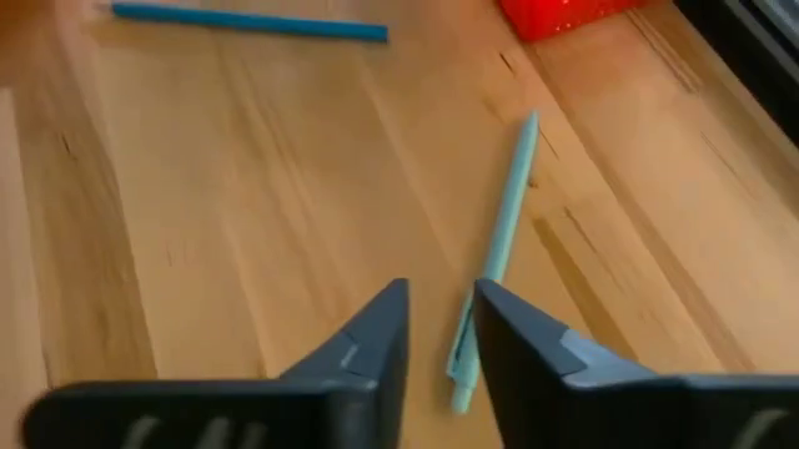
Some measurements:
Compute the distance between the fingertips and the teal pen at (501, 255). In meters, please. A rough figure will do. Just the number.

0.08

Compute the distance between the fingertips and the blue pen at (250, 23). In meters, please. A rough figure will do. Just the number.

0.20

